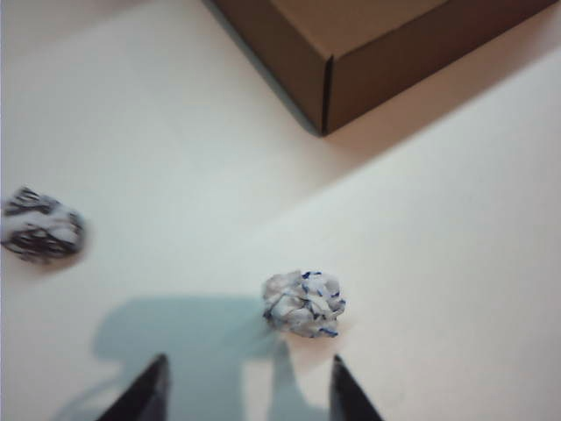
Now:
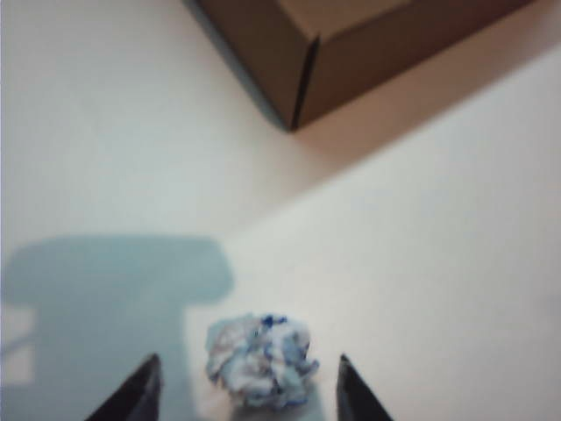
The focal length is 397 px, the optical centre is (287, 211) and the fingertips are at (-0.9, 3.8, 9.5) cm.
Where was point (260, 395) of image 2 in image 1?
[300, 320]
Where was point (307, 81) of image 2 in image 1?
[328, 91]
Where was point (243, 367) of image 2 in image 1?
[287, 300]
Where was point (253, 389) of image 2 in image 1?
[295, 315]
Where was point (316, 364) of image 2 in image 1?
[344, 303]
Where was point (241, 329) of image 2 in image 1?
[286, 279]
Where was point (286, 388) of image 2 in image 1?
[320, 314]
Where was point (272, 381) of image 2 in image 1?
[309, 310]
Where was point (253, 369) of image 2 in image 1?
[295, 300]
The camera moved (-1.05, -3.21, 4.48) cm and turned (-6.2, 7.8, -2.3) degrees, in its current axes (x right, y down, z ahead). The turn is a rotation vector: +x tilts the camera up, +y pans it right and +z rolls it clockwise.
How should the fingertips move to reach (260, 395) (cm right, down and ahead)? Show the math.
In image 1: (300, 320)
Lens distortion: small
Without the rotation = (300, 320) rotated by (6.2, -7.8, 2.3) degrees = (243, 275)
Shift in y = 275 − 395 = -120 px
Pixels from centre = 275 − 211 = 64 px
Depth = (focal length × move down − pixels from centre × move ahead) / shift = (397 × (-3.21) − 64 × 4.48) / (-120) = (-1274.37 − 286.72) / (-120) = -1561.09 / (-120) = 13.0 cm
Right of the camera = (x − centre x) × depth / focal length = (260 − 287) × 13.0 / 397 = -0.9 cm
Down from the camera = (y − centre y) × depth / focal length = (395 − 211) × 13.0 / 397 = 6.0 cm
Offset = (right, down, depth) − fingertips = (-0.9, 6.0, 13.0) − (-0.9, 3.8, 9.5) = (0.0, 2.2, 3.5) cm
If I closed now, would that point be between the fingertips? no
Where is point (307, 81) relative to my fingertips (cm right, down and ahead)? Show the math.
In image 1: (328, 91)
Lens distortion: small
Without the rotation = (328, 91) rotated by (6.2, -7.8, 2.3) degrees = (280, 44)
Shift in y = 44 − 81 = -37 px
Pixels from centre = 44 − 211 = -167 px
Depth = (focal length × move down − pixels from centre × move ahead) / shift = (397 × (-3.21) − (-167) × 4.48) / (-37) = (-1274.37 − (-748.16)) / (-37) = -526.21 / (-37) = 14.2 cm
Right of the camera = (x − centre x) × depth / focal length = (307 − 287) × 14.2 / 397 = 0.7 cm
Down from the camera = (y − centre y) × depth / focal length = (81 − 211) × 14.2 / 397 = -4.6 cm
Offset = (right, down, depth) − fingertips = (0.7, -4.6, 14.2) − (-0.9, 3.8, 9.5) = (1.6, -8.4, 4.7) cm
If I closed now, would that point be between the fingertips? no
